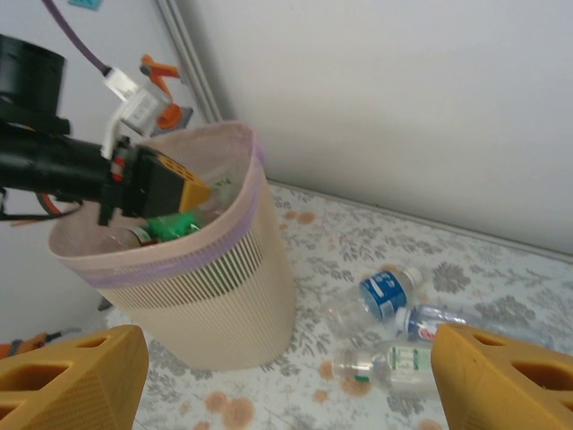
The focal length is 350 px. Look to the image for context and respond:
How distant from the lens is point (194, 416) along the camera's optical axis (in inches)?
20.03

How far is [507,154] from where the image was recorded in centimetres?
54.5

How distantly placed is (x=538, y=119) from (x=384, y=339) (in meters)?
0.382

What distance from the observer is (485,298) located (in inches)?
20.86

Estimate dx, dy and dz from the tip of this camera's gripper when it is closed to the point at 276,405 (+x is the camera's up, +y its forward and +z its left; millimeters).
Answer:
(-234, 398, 16)

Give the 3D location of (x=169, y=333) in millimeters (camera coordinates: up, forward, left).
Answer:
(-158, 466, 156)

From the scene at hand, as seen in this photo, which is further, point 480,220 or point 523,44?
point 480,220

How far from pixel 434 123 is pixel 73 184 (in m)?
0.531

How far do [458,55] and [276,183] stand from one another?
0.503 meters

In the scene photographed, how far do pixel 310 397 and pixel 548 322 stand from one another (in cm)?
34.5

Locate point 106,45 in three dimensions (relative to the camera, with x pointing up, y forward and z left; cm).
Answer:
(31.5, 65.2, 33.7)

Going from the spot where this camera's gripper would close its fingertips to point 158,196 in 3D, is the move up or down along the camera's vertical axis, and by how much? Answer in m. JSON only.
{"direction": "up", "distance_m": 0.051}

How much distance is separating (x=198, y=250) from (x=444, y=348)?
0.307 meters

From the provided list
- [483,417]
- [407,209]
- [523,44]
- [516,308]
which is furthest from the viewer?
[407,209]

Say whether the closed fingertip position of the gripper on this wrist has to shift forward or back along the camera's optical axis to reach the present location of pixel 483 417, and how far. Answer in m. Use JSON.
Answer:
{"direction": "back", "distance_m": 0.022}

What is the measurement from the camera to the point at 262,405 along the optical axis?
1.628 ft

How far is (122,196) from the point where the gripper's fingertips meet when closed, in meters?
0.272

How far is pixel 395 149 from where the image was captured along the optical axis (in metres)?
0.668

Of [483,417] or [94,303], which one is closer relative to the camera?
[483,417]

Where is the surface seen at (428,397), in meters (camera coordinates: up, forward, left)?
(-0.233, 0.444, -0.179)

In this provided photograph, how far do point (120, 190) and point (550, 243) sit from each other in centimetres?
66.3

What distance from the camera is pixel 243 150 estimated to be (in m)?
0.502

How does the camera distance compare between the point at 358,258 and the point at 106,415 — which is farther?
the point at 358,258

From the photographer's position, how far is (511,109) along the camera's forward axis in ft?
1.650

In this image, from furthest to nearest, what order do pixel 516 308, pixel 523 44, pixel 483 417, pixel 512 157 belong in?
1. pixel 512 157
2. pixel 516 308
3. pixel 523 44
4. pixel 483 417

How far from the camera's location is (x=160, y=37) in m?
0.725

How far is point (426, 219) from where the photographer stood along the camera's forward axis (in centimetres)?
72.4
